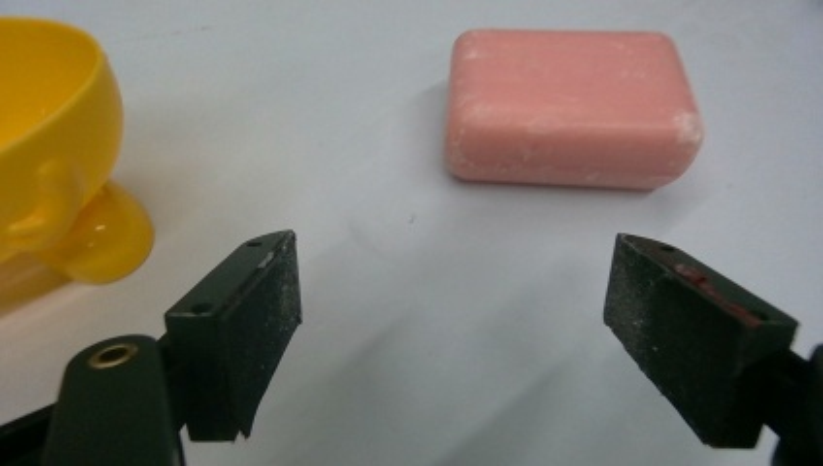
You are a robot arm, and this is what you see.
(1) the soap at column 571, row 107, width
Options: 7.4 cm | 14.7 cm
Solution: 7.4 cm
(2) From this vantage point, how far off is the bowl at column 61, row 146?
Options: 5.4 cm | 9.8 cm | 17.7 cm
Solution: 9.8 cm
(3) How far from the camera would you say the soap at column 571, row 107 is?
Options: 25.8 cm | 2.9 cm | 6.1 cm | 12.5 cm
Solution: 12.5 cm
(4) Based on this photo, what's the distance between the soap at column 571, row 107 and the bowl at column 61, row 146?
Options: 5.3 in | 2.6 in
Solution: 5.3 in
